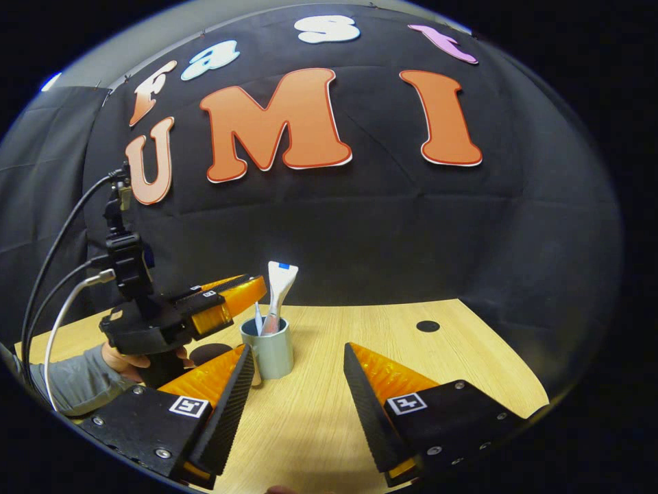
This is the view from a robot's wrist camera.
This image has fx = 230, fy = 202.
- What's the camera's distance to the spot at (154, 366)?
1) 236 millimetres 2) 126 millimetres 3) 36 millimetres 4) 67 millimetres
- 2)
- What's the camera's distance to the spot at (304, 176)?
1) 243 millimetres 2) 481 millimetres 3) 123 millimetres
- 2)
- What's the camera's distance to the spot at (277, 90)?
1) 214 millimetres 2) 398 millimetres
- 2)
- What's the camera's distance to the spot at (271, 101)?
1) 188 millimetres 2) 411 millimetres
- 2)
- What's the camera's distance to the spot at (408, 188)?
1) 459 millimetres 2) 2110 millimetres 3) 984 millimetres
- 1)
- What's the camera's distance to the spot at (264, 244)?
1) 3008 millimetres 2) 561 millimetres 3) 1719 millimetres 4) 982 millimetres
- 2)
